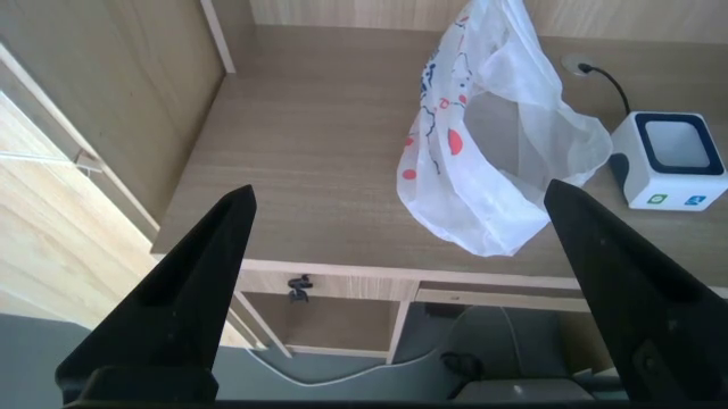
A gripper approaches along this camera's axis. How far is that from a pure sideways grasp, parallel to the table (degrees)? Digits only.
56
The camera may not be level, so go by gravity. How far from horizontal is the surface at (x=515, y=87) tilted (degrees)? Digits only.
48
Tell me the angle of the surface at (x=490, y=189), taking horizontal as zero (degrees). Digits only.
77
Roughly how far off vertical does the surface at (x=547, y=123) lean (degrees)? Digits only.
52
